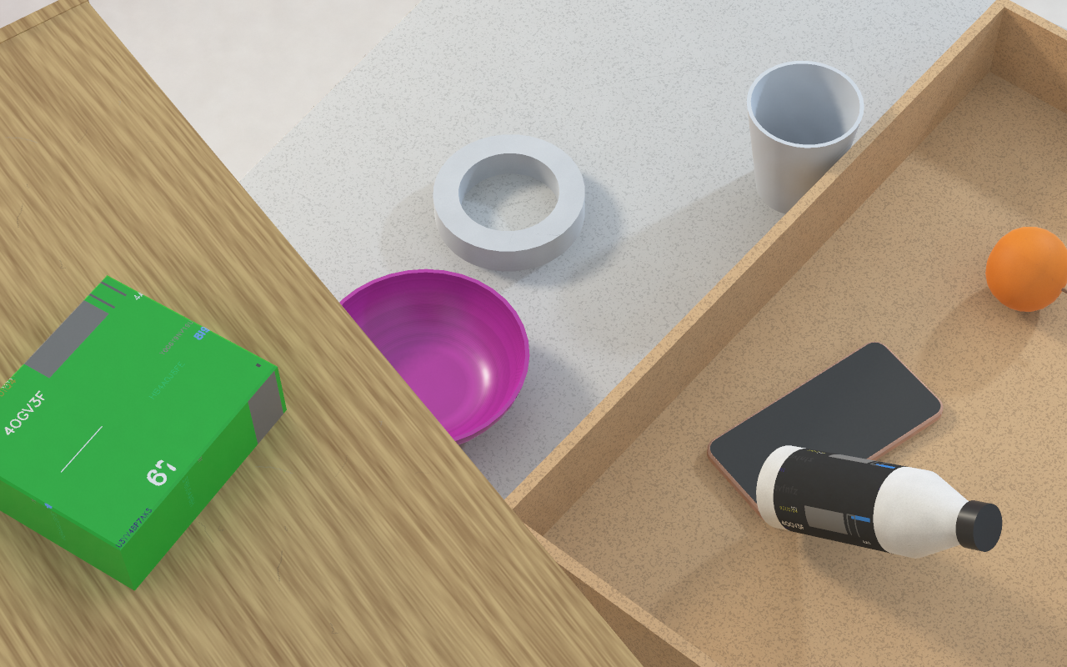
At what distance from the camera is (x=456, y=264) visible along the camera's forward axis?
5.096 ft

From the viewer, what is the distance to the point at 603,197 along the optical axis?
5.212ft

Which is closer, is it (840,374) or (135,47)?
(840,374)

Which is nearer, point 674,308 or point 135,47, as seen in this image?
point 674,308

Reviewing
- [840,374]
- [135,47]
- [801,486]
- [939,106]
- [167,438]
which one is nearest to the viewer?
[167,438]

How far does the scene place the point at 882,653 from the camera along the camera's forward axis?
135.5 cm

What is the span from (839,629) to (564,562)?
19.4 cm

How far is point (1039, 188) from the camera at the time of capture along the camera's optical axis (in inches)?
62.23

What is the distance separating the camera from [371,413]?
70.1cm

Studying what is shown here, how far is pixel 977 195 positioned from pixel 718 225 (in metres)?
0.198

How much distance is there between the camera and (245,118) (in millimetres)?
2742

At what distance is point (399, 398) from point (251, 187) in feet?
3.029

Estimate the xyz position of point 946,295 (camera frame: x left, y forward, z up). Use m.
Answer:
(-0.302, 1.523, 0.028)

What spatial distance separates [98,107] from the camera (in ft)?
2.575

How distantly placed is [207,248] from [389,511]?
130mm

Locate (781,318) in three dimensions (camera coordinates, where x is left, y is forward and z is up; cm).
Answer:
(-18.0, 151.4, 1.1)

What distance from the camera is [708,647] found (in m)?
1.360
